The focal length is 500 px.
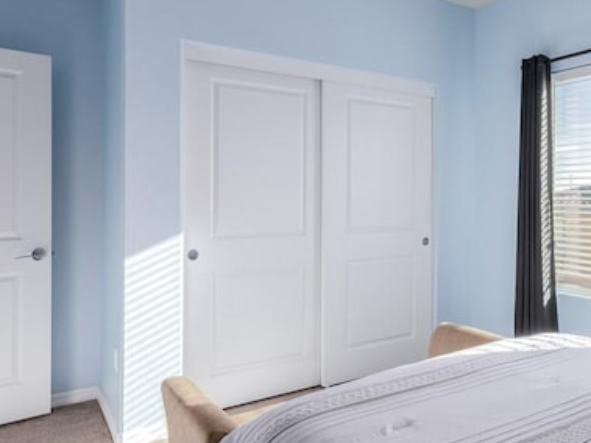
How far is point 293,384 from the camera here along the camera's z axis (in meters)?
3.21

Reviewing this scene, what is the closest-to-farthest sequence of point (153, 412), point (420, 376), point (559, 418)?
point (559, 418) → point (420, 376) → point (153, 412)

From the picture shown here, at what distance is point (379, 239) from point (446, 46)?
60.1 inches

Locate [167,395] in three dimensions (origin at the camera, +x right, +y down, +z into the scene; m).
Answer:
(-0.43, 0.59, 1.81)

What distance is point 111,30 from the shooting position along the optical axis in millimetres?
2824

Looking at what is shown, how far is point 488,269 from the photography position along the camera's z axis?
363 cm

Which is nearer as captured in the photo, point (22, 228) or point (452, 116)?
point (22, 228)

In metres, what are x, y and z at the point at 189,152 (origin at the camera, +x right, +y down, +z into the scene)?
(-0.57, -0.39, 2.82)

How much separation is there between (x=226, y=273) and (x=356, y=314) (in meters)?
0.96

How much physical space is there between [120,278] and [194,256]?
0.39 metres

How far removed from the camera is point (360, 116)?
3.32m

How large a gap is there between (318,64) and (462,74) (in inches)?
50.1

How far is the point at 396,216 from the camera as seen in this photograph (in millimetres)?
3490

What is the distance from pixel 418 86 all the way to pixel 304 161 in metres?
1.07

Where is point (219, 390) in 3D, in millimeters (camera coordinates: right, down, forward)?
(-422, 958, 2973)

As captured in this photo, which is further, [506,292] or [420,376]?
[506,292]

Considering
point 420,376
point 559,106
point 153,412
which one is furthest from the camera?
point 559,106

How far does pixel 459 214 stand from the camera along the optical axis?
370 cm

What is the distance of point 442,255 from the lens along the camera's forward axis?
3.66 meters

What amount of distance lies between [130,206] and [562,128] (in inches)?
107

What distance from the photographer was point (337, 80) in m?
3.20

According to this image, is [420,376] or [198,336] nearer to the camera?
[420,376]

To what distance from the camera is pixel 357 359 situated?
340 centimetres
